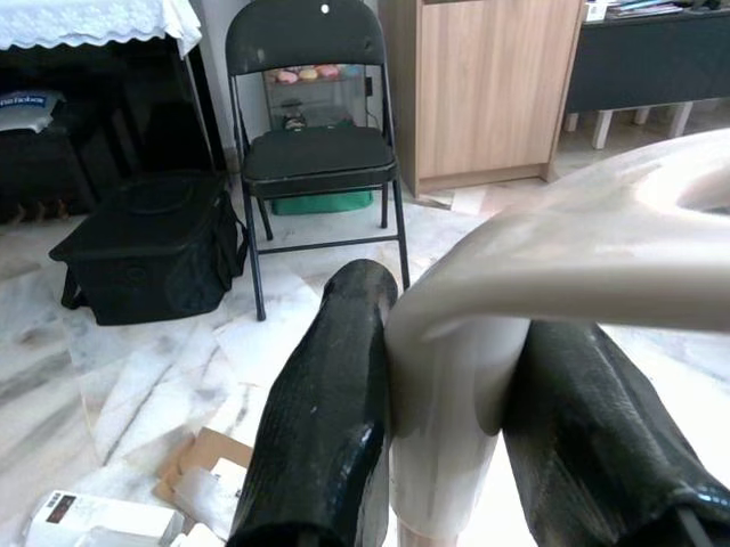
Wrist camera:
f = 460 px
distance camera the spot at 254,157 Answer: Approximately 111.8 centimeters.
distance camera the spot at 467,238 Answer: Approximately 6.8 centimeters.
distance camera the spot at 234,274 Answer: Approximately 135.6 centimeters.
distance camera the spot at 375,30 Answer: Approximately 117.0 centimeters.
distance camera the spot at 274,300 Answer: Approximately 128.3 centimeters.
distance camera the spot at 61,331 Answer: Approximately 121.5 centimeters.
